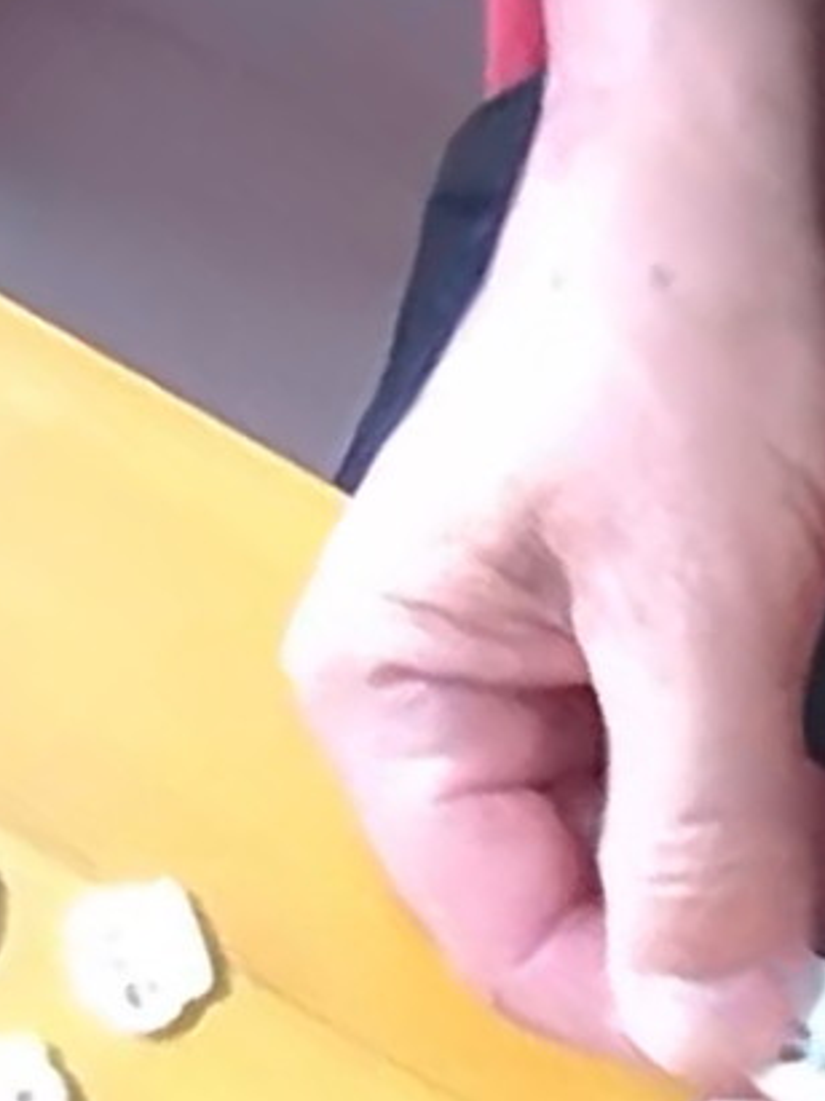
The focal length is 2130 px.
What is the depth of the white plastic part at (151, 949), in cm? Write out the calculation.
Edge pixels: (141, 882), (141, 1040)
Real span: about 2.5 cm
Apparent span = 1040 - 882 = 158 px
Depth = focal length * real span / apparent span = 2130 * 2.5 / 158 = 33.7 cm
